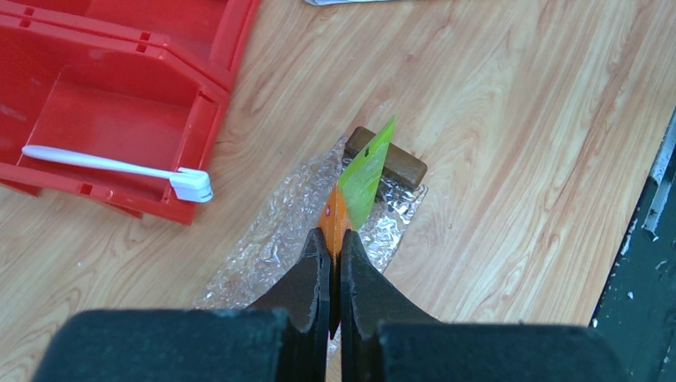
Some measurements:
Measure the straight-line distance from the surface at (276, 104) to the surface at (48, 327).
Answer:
26.5 cm
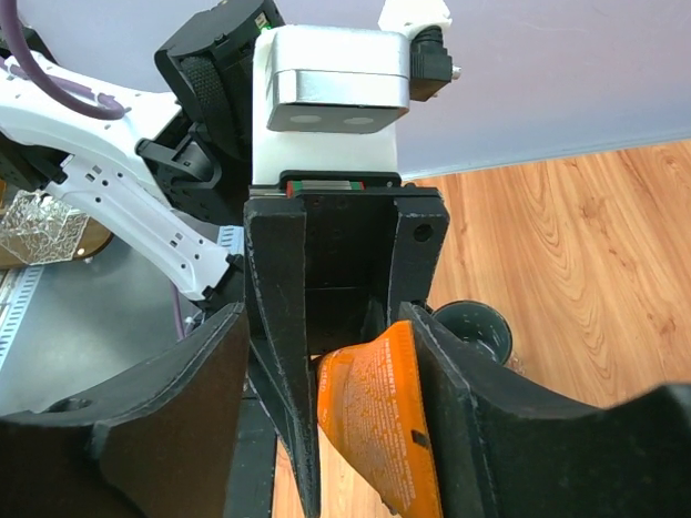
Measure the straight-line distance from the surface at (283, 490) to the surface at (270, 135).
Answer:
48.0 cm
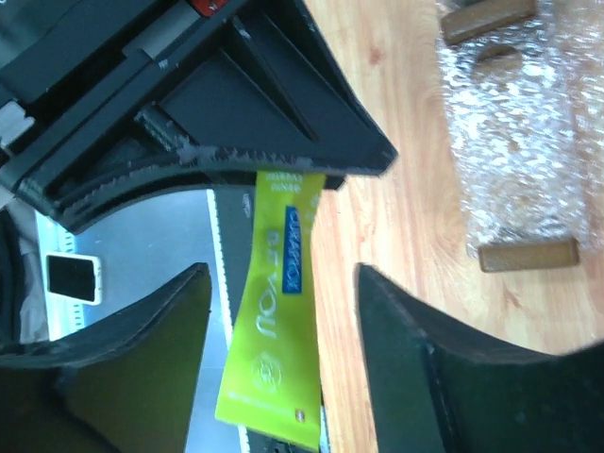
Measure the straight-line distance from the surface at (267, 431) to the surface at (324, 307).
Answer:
30.4 cm
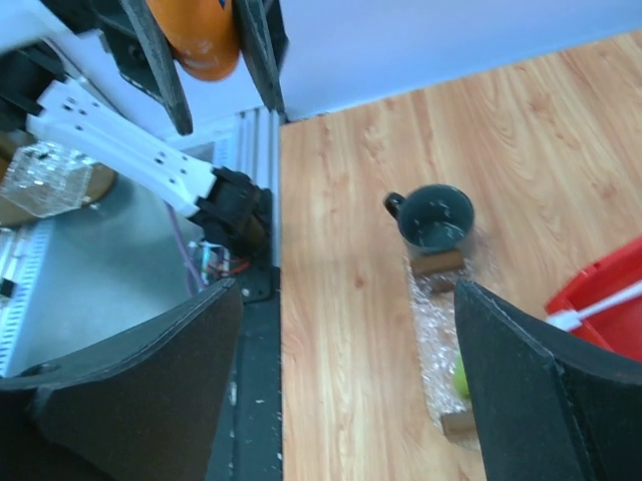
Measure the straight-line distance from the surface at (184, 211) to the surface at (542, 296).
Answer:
45.6 cm
